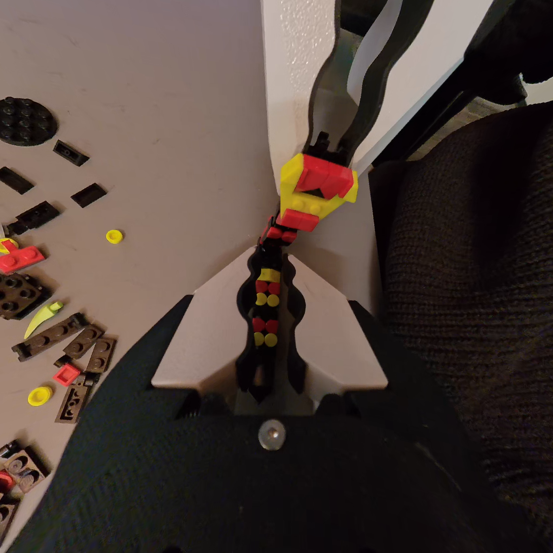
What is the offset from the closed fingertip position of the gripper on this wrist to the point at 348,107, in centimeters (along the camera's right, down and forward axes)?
(7.4, -15.7, 8.3)

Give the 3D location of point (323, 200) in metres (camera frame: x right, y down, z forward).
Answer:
(0.019, -0.032, 0.096)

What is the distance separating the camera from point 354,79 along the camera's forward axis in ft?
0.367

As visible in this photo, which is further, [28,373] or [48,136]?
[48,136]

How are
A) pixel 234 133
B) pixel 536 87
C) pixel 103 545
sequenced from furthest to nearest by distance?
pixel 536 87 > pixel 234 133 > pixel 103 545

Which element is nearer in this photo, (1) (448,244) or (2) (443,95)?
(1) (448,244)

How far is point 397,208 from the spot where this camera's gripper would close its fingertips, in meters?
0.105

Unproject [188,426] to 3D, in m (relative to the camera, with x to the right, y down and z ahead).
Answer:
(-0.019, 0.033, 0.051)

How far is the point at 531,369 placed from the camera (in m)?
0.117

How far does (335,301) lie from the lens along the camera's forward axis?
0.308ft

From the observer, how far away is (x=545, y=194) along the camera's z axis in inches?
5.02

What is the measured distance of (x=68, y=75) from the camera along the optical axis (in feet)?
0.513

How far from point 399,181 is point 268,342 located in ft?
0.679

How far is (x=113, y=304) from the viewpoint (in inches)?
5.05

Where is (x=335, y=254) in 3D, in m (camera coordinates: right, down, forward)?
(0.046, -0.017, 0.182)

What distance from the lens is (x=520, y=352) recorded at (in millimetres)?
116

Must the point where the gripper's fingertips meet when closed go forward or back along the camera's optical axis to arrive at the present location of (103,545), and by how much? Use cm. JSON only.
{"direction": "back", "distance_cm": 11.6}

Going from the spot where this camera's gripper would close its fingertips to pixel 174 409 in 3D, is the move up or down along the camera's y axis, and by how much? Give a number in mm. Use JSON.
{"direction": "down", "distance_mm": 48}

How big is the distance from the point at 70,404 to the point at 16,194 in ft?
0.384

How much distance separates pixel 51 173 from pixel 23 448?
0.468ft

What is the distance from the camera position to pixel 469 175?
173 mm

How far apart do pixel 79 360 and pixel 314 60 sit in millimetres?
162

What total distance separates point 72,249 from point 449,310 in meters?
0.216

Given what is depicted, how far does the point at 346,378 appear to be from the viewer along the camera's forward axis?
6.5 cm

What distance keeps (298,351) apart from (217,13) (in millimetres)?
310

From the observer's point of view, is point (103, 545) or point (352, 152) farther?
point (352, 152)

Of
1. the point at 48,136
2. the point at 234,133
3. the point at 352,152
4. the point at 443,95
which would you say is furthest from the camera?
the point at 443,95
